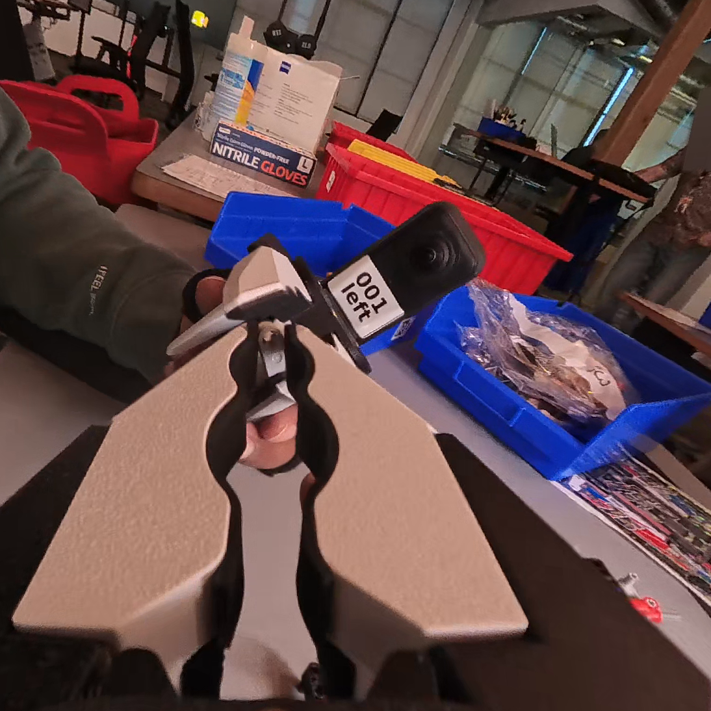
What distance is the printed instruction sheet near column 665, row 524 from the camera at in cm? Answer: Estimated at 55.1 centimetres.
Depth of the blue bin near column 530, row 423 minus depth of the grey table near column 30, row 437 in cm? Answer: 23.5 centimetres more distance.
please estimate depth for the spot at column 82, row 160
I need it in cm. Answer: Depth: 81.5 centimetres.
Tell which is farther away: the spot at column 395, row 277 or the spot at column 607, row 175. Answer: The farther one is the spot at column 607, row 175.
How far is the spot at column 626, row 562 from me, looking through this camera in cm? Answer: Roughly 45.9 centimetres from the viewpoint.
Can you tell me whether the spot at column 32, row 5 or the spot at column 475, row 290 is closer to the camera? Answer: Pretty sure it's the spot at column 475, row 290.
